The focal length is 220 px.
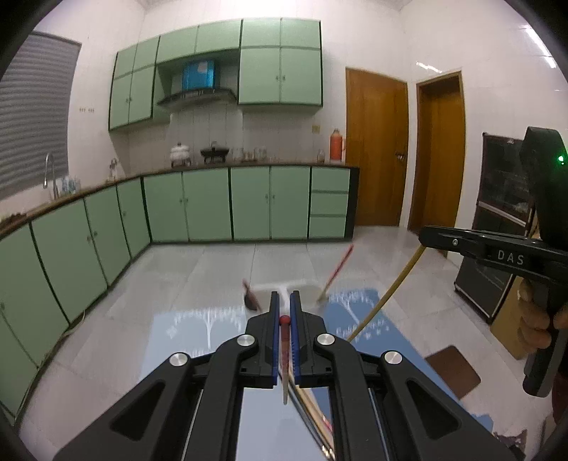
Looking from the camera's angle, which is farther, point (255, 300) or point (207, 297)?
point (207, 297)

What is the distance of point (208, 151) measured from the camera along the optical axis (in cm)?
191.3

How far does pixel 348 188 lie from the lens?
1954 millimetres

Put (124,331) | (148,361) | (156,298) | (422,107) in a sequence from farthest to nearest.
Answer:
1. (422,107)
2. (156,298)
3. (124,331)
4. (148,361)

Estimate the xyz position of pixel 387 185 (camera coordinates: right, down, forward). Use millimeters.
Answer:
(1336, -711, 2517)

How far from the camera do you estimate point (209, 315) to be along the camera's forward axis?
0.484 m

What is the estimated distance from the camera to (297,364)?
0.078 metres

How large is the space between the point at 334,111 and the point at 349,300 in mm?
2316

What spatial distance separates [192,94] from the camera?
5.174 ft

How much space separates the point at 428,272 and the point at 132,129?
11.506ft

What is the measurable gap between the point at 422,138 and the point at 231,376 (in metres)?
3.016

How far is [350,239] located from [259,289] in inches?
75.30

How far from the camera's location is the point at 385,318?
0.477 metres

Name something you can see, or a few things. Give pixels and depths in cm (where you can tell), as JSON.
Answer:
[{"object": "red chopstick", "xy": [285, 349]}, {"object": "floor", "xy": [220, 269], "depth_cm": 167.8}]

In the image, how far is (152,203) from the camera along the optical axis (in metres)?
1.889

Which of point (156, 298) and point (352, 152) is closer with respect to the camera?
point (156, 298)

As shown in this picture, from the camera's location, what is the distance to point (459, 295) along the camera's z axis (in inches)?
49.79

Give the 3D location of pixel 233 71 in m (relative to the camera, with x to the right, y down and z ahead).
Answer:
(-0.571, -1.933, 1.865)
